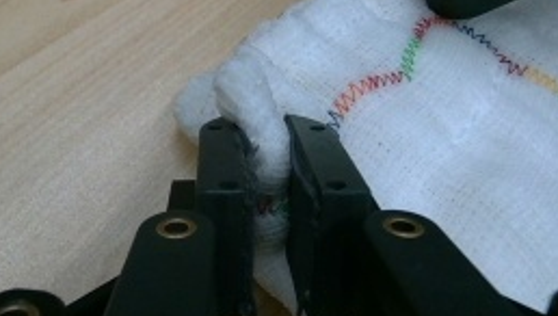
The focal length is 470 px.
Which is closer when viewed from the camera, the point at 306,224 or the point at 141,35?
the point at 306,224

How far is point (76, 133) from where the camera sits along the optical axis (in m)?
0.109

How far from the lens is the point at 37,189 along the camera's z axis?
101 mm

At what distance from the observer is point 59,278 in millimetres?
94

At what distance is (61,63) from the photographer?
0.116 meters

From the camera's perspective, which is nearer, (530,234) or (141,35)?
(530,234)

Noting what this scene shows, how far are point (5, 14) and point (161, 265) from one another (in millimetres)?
98

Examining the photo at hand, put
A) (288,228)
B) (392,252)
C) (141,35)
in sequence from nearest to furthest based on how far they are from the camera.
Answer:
(392,252), (288,228), (141,35)

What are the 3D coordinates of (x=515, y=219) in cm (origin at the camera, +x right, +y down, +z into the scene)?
(4.8, 1.3, 10.1)

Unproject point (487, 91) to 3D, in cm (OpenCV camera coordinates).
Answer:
(4.9, -1.6, 11.6)

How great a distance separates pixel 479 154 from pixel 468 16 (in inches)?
1.51

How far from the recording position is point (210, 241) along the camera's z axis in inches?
2.49

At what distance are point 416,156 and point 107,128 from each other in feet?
0.236

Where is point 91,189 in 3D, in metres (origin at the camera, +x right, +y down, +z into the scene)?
(-0.043, 0.007, 0.104)

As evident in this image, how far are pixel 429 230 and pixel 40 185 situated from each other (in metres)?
0.083

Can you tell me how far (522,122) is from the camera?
0.380ft

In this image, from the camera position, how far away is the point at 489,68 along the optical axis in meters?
0.120

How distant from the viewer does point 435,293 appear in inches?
2.28

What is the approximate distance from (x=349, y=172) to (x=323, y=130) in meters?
0.015

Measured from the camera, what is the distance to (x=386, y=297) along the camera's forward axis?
0.062 meters

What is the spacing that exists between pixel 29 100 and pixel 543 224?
0.393 ft

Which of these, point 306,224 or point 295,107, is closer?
point 306,224

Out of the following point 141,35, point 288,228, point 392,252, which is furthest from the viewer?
point 141,35
